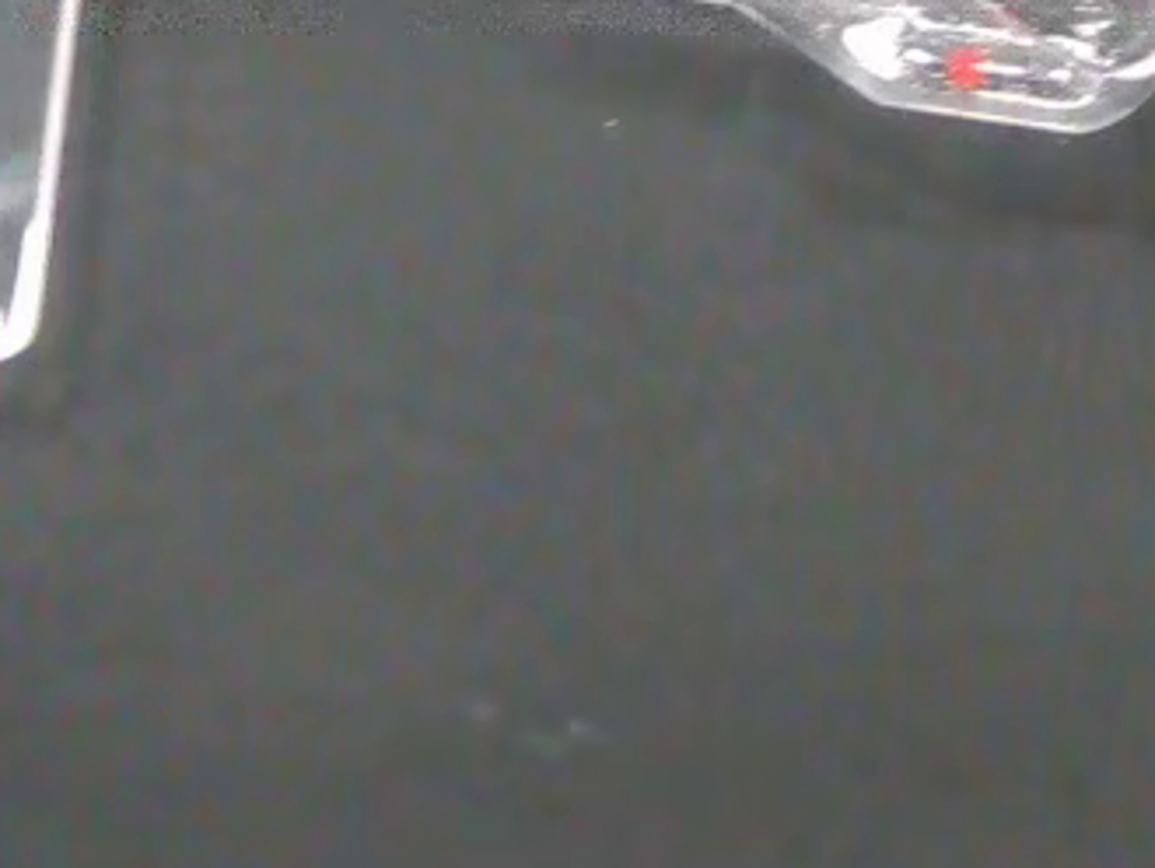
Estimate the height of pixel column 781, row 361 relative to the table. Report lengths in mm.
0 millimetres
